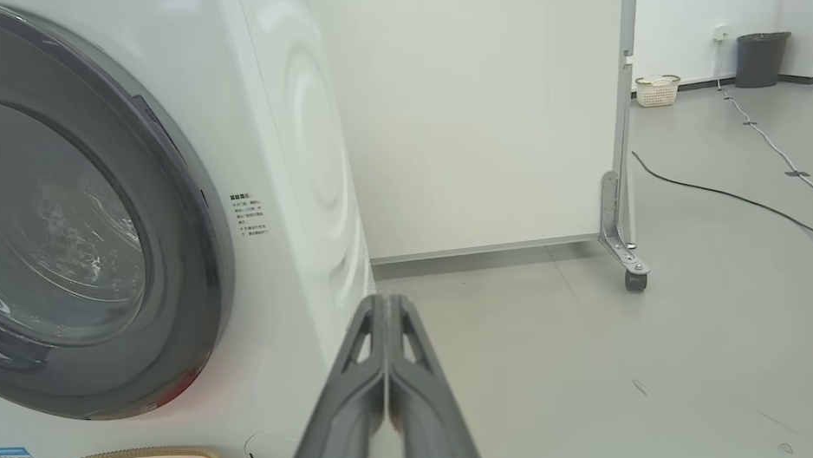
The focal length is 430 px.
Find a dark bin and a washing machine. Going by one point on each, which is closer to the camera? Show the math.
Dark bin: pixel (759, 46), depth ≈ 203.3 cm
Washing machine: pixel (85, 185), depth ≈ 44.2 cm
Comparison: 44.2 < 203.3
Closer to the camera: washing machine
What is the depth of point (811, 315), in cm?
71.9
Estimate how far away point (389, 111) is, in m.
0.888
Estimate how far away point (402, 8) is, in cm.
78.8
